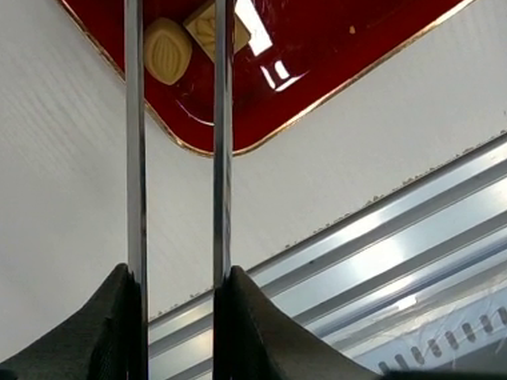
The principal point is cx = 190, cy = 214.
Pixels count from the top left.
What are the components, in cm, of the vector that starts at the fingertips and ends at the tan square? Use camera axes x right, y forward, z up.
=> (0.7, 5.8, 9.4)
